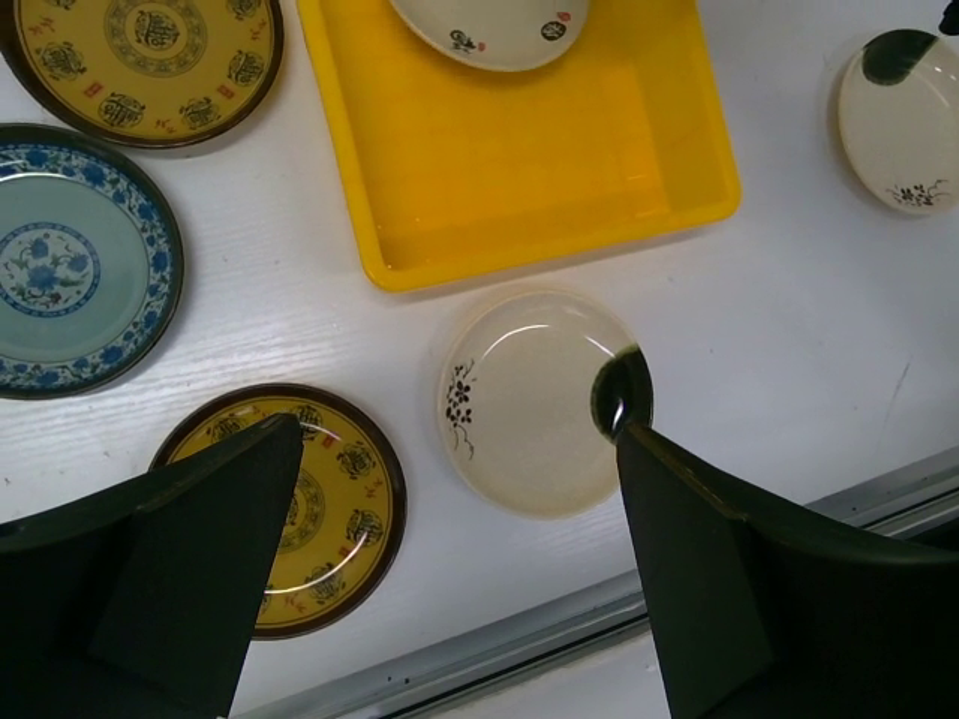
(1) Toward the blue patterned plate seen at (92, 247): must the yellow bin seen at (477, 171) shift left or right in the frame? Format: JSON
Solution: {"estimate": "left"}
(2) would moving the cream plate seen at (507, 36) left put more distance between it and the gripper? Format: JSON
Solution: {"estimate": false}
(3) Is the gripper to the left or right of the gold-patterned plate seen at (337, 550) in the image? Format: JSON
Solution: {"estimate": "right"}
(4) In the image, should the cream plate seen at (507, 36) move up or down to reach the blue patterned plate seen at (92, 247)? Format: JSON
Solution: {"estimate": "down"}
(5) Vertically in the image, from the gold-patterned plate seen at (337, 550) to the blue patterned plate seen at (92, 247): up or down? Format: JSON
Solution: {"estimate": "up"}
